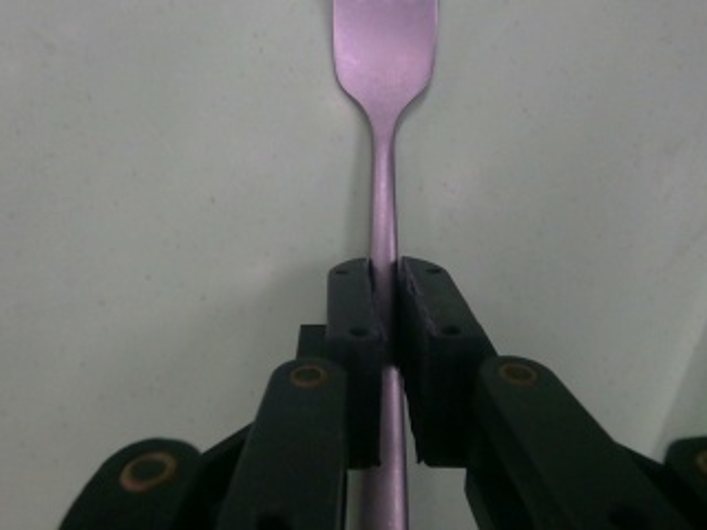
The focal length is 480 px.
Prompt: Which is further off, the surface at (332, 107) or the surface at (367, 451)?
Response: the surface at (332, 107)

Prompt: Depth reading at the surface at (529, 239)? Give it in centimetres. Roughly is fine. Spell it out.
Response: twelve centimetres

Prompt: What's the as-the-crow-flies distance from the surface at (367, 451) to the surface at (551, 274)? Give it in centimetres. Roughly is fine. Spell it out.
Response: seven centimetres

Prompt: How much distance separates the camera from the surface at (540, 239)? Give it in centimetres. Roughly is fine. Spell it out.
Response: twelve centimetres

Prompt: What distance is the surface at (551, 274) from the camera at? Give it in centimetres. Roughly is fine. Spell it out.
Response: twelve centimetres

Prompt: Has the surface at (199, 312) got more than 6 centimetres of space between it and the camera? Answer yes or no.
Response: yes

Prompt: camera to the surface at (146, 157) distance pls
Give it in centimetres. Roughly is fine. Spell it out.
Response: ten centimetres

